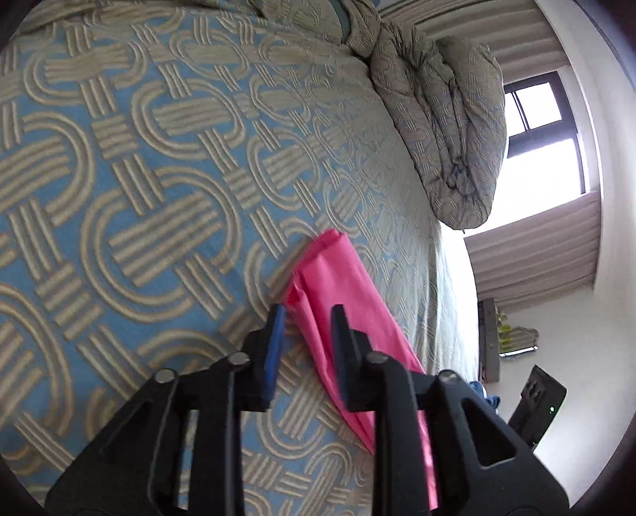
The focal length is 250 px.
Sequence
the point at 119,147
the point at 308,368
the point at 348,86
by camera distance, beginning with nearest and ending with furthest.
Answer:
the point at 119,147
the point at 308,368
the point at 348,86

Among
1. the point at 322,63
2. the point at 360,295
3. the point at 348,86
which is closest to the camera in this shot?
the point at 360,295

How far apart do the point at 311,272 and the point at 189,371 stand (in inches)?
3.89

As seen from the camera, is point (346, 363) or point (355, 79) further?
point (355, 79)

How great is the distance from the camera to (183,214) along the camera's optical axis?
0.112 meters

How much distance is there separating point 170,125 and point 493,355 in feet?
9.196

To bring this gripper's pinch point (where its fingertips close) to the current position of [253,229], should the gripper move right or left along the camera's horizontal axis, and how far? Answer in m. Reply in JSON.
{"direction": "left", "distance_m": 0.033}

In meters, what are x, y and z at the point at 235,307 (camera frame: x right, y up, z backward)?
(-0.038, -0.030, -0.124)

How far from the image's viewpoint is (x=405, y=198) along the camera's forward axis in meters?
0.428

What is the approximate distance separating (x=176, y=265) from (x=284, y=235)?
0.263ft

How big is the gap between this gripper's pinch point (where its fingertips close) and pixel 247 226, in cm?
6.3

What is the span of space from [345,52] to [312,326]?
567mm

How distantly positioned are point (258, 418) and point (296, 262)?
0.105m

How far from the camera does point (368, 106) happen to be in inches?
16.89

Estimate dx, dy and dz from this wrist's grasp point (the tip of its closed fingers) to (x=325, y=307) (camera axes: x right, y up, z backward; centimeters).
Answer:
(1.2, -0.3, -2.9)

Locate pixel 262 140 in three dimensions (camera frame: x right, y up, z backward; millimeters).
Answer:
(-35, 86, -174)

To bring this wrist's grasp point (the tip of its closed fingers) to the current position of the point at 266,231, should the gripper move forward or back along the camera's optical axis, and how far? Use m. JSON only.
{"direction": "forward", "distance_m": 0.025}

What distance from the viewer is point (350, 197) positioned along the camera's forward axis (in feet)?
0.848

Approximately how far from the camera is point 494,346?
183.8 cm

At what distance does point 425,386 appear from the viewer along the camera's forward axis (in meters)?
0.065

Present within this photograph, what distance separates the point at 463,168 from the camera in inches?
22.97

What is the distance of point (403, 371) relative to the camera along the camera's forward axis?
6.7 cm

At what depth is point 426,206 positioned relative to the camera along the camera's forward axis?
0.582 metres

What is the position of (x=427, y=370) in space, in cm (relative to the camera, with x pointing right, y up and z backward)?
(19.6, -19.7, -33.4)

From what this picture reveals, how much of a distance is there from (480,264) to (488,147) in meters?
2.199

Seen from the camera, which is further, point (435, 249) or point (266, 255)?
point (435, 249)

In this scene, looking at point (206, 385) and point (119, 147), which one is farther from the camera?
point (119, 147)
